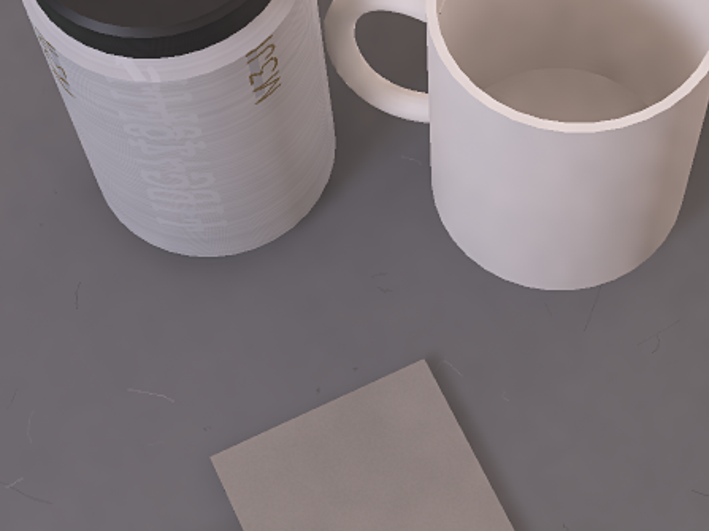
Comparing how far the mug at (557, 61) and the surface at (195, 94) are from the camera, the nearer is the surface at (195, 94).
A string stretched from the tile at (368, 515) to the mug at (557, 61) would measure 178 millimetres.
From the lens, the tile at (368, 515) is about 566 millimetres away.
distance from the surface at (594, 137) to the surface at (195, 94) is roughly 114 millimetres
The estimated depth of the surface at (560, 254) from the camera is 573 millimetres.
